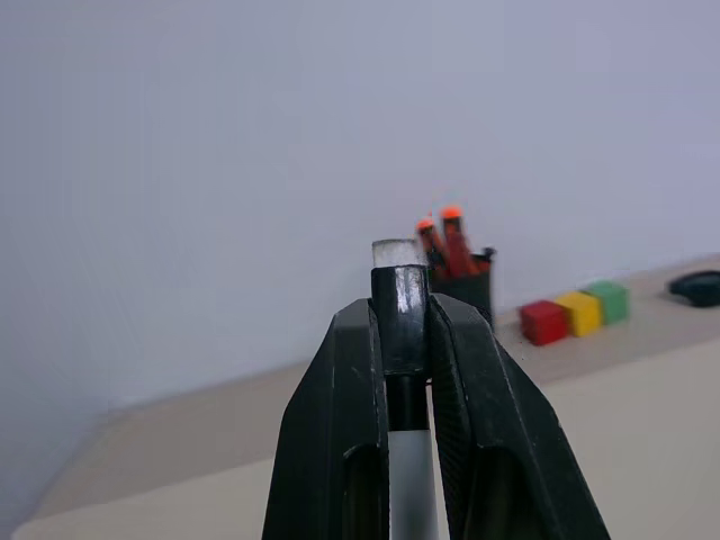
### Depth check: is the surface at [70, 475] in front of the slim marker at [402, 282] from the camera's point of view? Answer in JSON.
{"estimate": false}

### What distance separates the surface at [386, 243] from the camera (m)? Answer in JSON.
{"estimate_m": 0.105}

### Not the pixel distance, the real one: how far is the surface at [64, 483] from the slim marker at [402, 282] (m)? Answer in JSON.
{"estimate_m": 0.567}

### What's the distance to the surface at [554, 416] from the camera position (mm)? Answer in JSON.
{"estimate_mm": 65}

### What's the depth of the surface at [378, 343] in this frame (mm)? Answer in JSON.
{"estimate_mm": 82}

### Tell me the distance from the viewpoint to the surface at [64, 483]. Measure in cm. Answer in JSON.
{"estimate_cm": 49.0}

